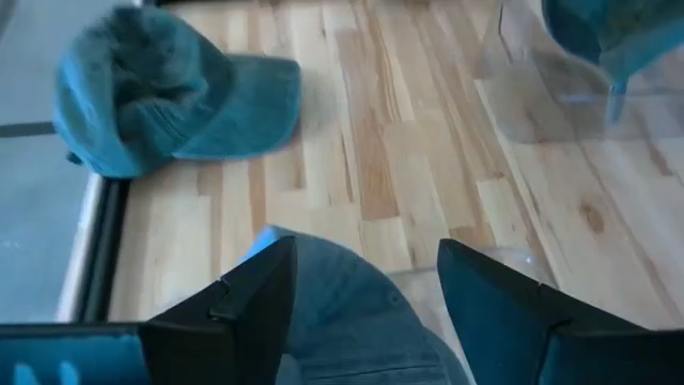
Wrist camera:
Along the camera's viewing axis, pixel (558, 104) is 0.423 meters out.
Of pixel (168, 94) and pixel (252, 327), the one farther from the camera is pixel (168, 94).
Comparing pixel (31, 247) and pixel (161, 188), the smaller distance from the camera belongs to pixel (161, 188).
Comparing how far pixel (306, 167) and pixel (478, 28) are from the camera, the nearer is pixel (306, 167).
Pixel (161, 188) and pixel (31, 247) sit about 1.298 meters from each other.
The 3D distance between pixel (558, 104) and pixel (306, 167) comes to 0.320 meters.
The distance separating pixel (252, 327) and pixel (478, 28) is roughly 0.538 meters.
